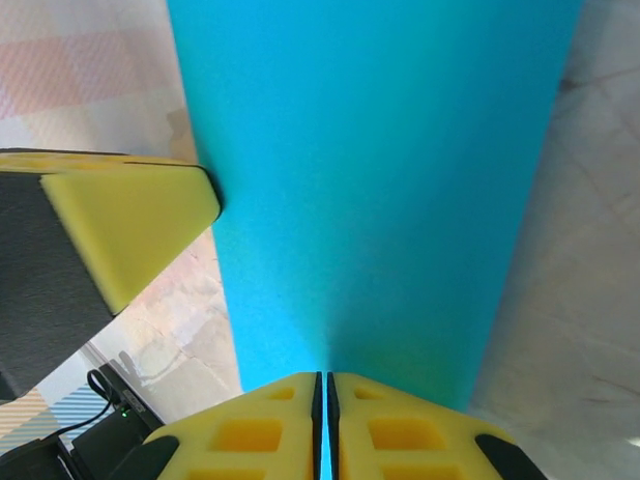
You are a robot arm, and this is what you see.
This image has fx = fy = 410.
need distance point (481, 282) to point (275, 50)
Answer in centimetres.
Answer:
About 6 cm.
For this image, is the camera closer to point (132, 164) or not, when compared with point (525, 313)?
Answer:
No.
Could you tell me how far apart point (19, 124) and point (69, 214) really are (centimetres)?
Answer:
About 23 cm.
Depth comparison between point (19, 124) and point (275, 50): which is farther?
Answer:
Point (19, 124).
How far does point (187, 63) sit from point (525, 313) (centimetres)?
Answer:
About 9 cm.
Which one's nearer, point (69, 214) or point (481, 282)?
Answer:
Point (481, 282).
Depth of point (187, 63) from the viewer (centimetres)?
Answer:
About 10 cm.
